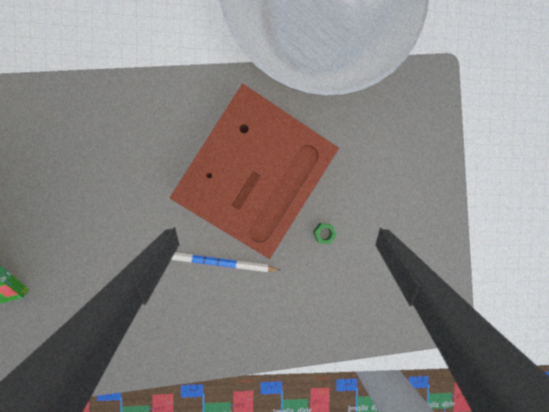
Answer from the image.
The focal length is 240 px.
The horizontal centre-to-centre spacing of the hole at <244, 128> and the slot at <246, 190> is 5 cm.
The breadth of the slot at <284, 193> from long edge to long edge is 2 cm.
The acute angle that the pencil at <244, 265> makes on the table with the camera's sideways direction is 9 deg.
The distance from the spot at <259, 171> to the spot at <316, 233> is 8 cm.
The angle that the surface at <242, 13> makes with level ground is 52 deg.
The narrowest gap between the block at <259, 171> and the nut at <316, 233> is 3 cm.
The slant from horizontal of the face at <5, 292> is 33 deg.
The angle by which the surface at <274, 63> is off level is 40 deg.
